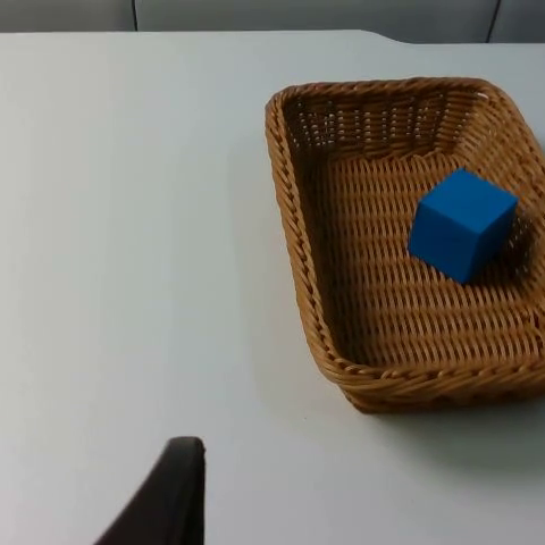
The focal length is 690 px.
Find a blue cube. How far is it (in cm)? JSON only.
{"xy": [462, 224], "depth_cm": 46.9}
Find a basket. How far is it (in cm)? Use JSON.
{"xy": [409, 340], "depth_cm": 47.3}
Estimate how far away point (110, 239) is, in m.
0.551
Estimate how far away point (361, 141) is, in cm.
59.6
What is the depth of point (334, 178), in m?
0.582
